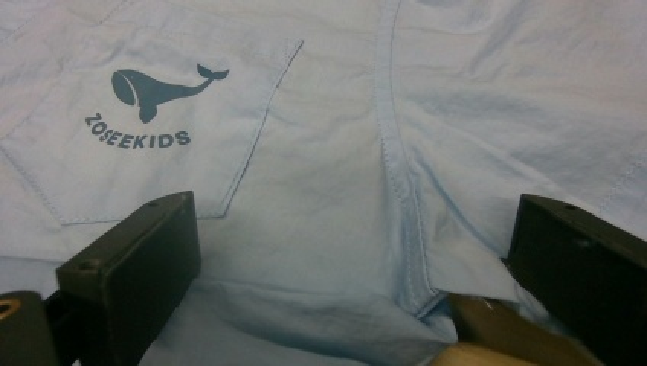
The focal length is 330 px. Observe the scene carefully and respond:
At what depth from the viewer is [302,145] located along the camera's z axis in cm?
11.7

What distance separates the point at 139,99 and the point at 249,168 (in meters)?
0.056

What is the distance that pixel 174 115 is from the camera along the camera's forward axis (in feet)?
0.409

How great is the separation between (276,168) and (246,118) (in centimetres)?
2.5

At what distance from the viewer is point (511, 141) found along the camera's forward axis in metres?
0.118

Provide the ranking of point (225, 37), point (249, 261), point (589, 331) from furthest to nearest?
point (225, 37)
point (249, 261)
point (589, 331)

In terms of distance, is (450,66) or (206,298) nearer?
(206,298)

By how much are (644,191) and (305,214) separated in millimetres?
112

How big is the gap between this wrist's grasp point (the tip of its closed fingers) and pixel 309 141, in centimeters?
2.6

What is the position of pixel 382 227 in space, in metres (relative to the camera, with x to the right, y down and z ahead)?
(0.016, 0.012, 0.091)

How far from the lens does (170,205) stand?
0.237 feet

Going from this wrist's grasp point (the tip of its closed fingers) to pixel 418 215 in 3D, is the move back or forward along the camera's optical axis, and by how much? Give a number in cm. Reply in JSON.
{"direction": "back", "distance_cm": 2.5}

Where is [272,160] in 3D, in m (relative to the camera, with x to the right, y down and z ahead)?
(-0.017, -0.007, 0.115)

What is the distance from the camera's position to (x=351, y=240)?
9.7 cm

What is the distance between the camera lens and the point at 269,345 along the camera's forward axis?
0.254 ft

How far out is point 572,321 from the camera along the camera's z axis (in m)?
0.065

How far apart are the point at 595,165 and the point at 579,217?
0.206 feet

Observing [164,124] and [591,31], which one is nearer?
[164,124]

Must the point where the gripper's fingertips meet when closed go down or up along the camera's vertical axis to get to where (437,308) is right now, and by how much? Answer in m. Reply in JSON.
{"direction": "down", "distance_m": 0.023}

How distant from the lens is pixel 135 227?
6.4 centimetres

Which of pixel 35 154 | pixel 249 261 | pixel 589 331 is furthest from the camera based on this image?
pixel 35 154

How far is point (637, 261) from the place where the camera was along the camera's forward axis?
5.5 cm

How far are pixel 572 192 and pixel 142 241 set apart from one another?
117mm

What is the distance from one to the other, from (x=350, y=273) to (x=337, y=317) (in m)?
0.012

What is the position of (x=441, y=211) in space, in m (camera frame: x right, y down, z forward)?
(0.032, 0.008, 0.089)

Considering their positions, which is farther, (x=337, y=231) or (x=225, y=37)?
(x=225, y=37)

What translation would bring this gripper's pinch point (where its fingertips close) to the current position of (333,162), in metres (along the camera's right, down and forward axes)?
(-0.005, -0.013, 0.001)
